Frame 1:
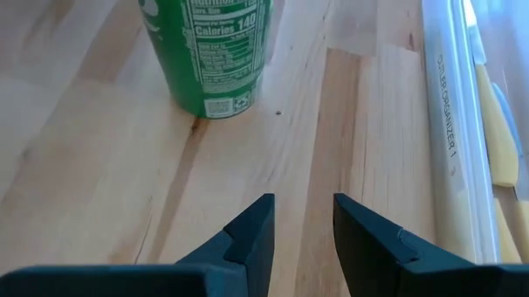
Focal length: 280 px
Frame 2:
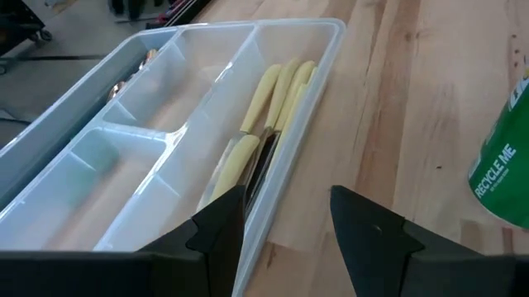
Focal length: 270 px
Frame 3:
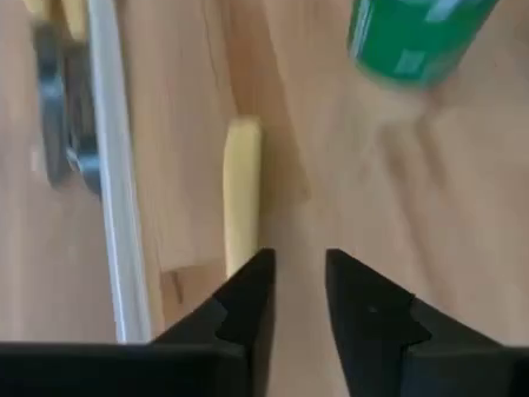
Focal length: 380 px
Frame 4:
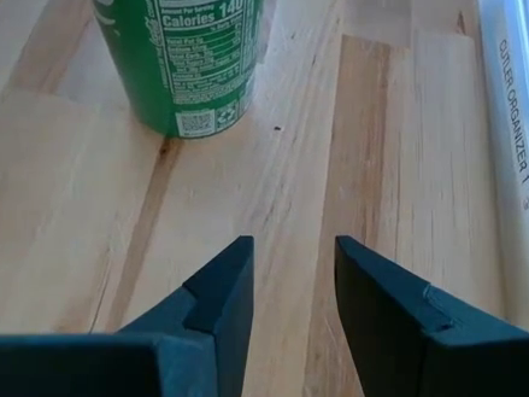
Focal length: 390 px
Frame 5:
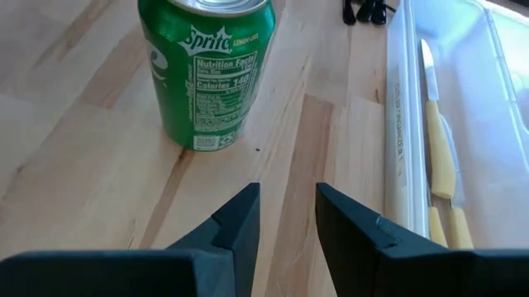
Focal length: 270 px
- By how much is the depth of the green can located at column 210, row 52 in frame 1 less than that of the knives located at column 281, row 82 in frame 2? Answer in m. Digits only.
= 0.179
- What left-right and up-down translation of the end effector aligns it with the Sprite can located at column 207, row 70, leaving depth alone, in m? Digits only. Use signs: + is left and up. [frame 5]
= [+0.037, +0.046]
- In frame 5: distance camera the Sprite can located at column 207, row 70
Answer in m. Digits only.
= 0.124
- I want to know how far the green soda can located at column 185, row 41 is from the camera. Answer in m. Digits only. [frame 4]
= 0.131
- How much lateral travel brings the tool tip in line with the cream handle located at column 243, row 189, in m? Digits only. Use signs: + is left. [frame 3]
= +0.026
